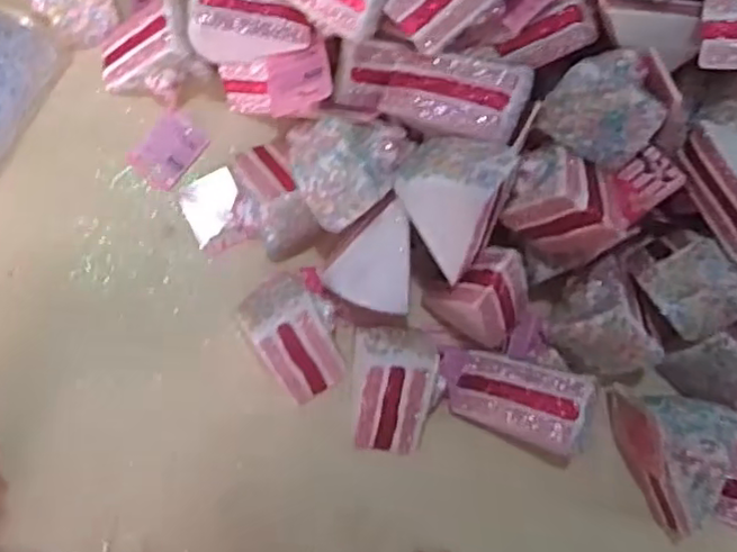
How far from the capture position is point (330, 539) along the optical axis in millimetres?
569

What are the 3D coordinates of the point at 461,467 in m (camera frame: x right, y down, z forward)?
(0.080, 0.178, 0.727)

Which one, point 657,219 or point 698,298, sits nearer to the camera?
point 698,298

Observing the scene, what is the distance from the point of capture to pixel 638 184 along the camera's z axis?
56.4cm

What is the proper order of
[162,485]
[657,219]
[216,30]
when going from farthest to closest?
[657,219]
[162,485]
[216,30]

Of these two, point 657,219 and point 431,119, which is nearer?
point 431,119

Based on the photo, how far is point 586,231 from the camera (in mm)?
491

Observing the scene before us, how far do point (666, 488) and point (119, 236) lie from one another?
455 mm

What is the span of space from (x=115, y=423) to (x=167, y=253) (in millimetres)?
139

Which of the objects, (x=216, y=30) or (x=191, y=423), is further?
(x=191, y=423)

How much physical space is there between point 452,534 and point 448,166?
0.409m

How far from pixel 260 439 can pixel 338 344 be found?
0.096 meters

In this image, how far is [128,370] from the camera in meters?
0.551

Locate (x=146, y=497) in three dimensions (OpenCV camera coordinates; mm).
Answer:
(-172, 170, 543)

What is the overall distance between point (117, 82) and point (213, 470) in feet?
1.066

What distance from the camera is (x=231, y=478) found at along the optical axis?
1.835 ft

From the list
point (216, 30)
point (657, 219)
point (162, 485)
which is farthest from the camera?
point (657, 219)

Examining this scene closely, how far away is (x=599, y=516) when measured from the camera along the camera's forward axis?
0.669 metres

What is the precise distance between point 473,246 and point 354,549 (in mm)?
253

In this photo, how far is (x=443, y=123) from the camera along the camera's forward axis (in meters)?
0.503

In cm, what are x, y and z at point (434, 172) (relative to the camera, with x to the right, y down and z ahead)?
(3.9, -6.8, 47.5)

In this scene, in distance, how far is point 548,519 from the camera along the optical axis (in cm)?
69.6

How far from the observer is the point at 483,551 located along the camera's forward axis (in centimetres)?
73.1
